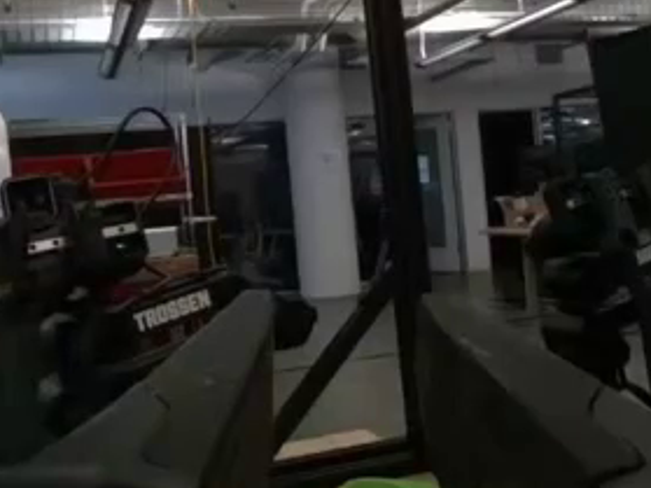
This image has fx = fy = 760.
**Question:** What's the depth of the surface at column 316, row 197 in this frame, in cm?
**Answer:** About 585.4 cm

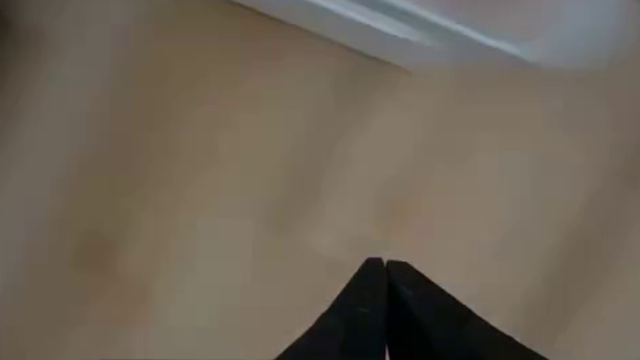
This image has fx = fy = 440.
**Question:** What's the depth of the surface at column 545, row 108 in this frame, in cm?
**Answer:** About 18.3 cm

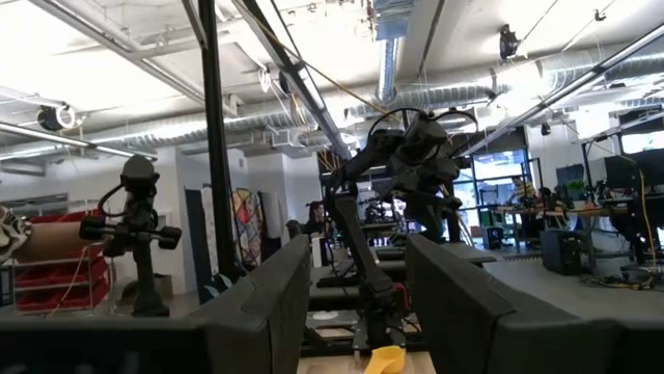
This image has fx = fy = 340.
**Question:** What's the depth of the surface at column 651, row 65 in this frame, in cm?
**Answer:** About 400.6 cm

